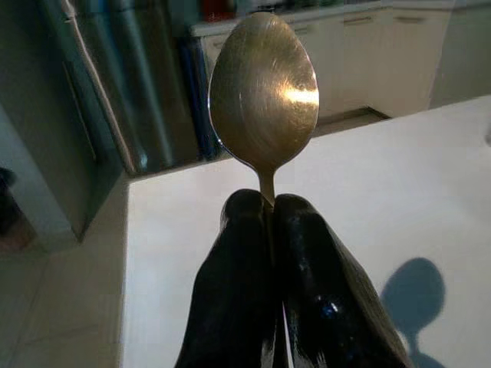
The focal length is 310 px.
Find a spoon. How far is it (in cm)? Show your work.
Pixel: (263, 93)
Edges: (212, 77), (311, 131)
Apparent size = √((311 − 212)² + (131 − 77)²) = 113 px
Physical size ≈ 4.2 cm
Depth = focal length × physical size ÷ apparent size = 310 × 4.2 ÷ 113 = 11.5 cm
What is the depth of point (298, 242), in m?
0.070
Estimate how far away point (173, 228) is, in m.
0.298
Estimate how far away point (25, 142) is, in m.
1.058
